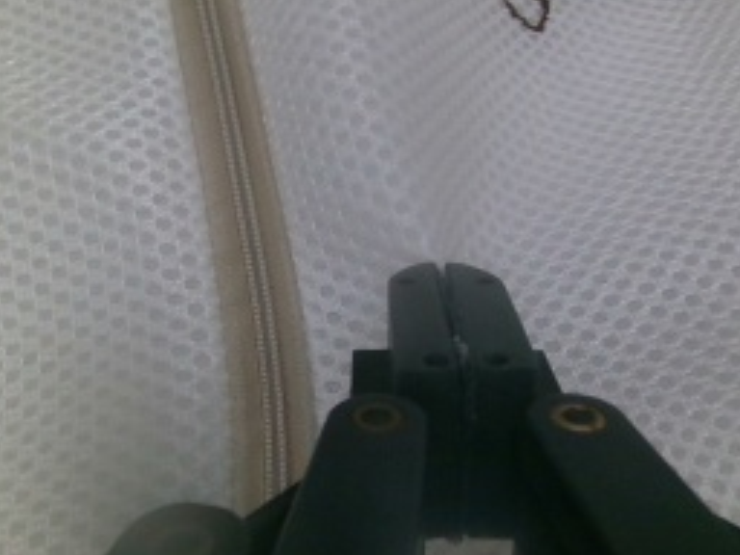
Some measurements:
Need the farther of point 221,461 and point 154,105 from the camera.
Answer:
Point 154,105
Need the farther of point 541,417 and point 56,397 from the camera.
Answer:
Point 56,397
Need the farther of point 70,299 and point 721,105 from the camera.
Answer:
Point 721,105
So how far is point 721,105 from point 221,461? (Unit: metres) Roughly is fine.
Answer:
0.14 m
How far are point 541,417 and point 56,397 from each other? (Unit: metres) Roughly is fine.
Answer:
0.07 m
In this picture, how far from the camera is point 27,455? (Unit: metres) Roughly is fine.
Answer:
0.09 m
